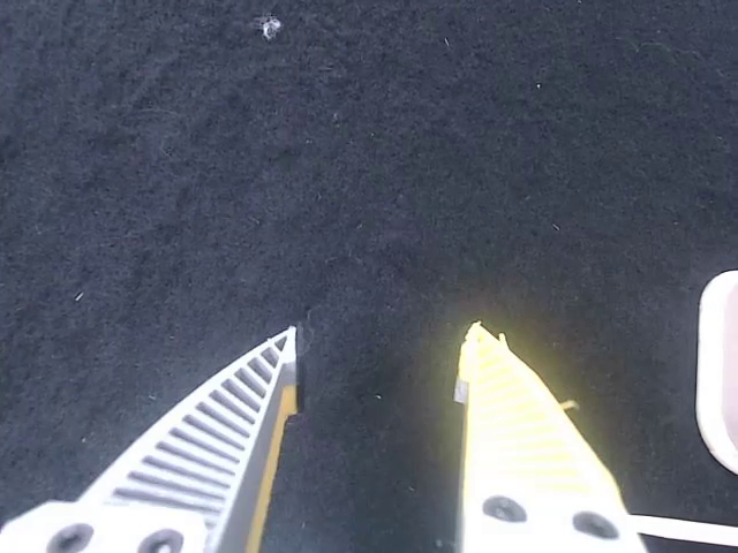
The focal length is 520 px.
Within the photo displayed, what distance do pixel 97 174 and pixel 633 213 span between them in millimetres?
197

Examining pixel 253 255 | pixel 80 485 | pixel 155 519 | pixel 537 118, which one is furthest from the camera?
pixel 537 118

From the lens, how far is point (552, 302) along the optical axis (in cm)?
18.6

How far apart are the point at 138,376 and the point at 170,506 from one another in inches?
3.59

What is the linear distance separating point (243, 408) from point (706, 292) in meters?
0.178

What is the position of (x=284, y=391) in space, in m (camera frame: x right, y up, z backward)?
(-0.016, -0.027, -0.116)

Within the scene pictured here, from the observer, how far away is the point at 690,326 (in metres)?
0.189

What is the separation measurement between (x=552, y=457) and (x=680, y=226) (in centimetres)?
15.3

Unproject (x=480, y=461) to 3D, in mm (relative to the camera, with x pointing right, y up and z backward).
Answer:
(22, -34, -92)

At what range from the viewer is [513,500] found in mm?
78

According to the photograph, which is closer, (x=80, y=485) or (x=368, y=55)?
(x=80, y=485)

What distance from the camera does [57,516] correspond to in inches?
2.88

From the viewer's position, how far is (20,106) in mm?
185

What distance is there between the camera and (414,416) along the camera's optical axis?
6.63 inches

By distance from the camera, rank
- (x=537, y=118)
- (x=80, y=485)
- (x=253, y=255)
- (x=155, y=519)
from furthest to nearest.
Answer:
1. (x=537, y=118)
2. (x=253, y=255)
3. (x=80, y=485)
4. (x=155, y=519)

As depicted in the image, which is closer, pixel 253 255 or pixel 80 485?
pixel 80 485

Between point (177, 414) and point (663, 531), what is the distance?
0.506ft

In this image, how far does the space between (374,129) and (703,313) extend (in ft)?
0.458

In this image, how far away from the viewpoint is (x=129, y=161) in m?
0.184

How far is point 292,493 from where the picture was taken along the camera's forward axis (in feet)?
0.515

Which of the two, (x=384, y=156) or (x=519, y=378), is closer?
(x=519, y=378)

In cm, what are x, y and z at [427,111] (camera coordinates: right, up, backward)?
(2.8, 6.2, -20.7)

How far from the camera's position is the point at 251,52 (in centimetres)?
20.5
